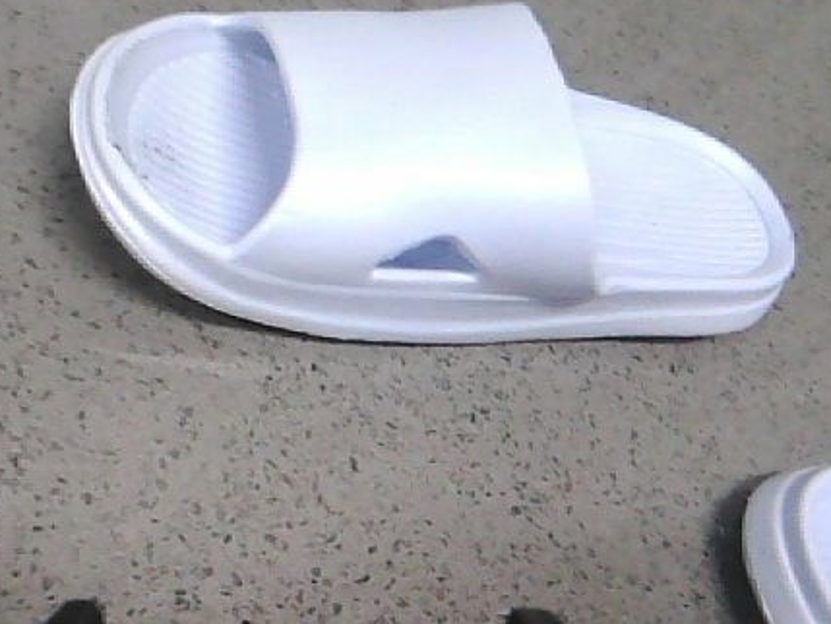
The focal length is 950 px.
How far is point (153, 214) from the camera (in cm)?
21.6
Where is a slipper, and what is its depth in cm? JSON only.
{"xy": [347, 177], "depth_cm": 22.4}
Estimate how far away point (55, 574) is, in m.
0.20
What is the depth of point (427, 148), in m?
0.23
